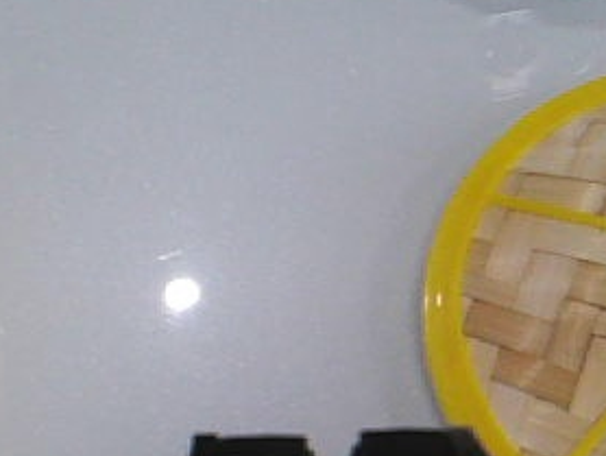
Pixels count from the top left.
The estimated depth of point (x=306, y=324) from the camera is 0.420 metres.
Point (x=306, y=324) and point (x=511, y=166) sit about 0.101 metres from each other.
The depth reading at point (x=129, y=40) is 0.515 metres.
